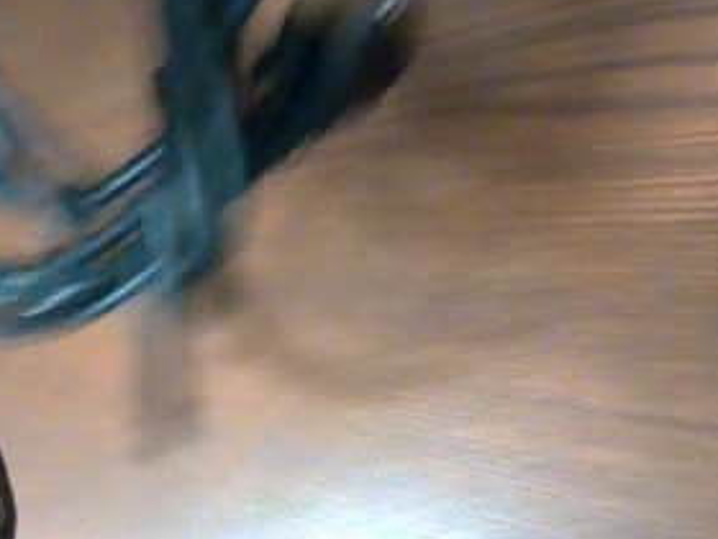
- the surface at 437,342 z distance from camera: 23 cm
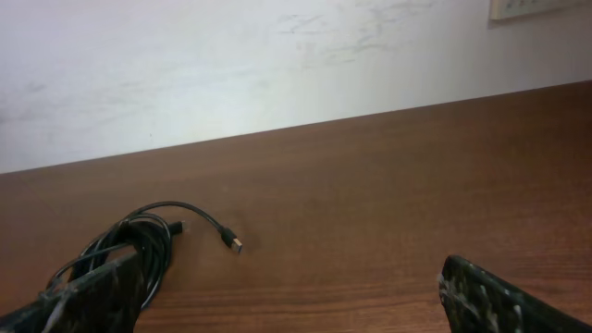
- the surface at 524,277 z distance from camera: 26 cm
